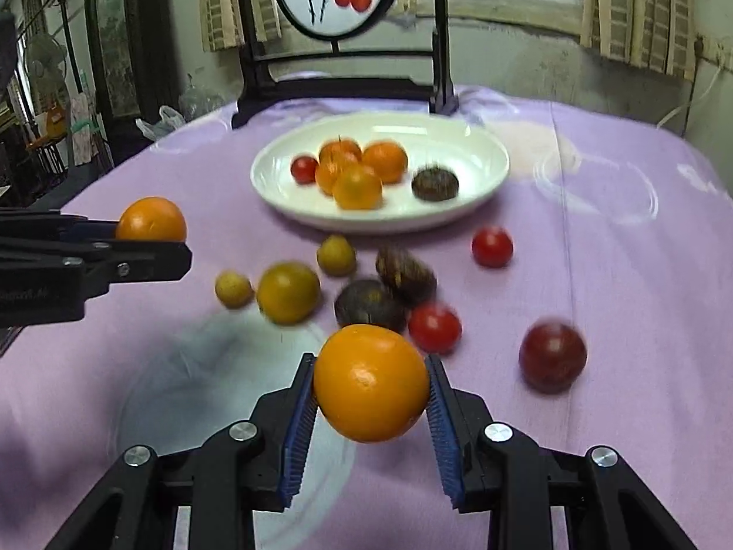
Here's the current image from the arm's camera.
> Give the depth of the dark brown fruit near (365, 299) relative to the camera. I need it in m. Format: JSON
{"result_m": 0.215}
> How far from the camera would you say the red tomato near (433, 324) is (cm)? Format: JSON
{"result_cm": 19.7}
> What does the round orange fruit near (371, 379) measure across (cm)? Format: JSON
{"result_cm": 3.4}
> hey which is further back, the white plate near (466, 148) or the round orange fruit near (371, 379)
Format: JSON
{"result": "white plate"}
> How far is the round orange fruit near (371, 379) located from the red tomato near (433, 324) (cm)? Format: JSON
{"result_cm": 10.5}
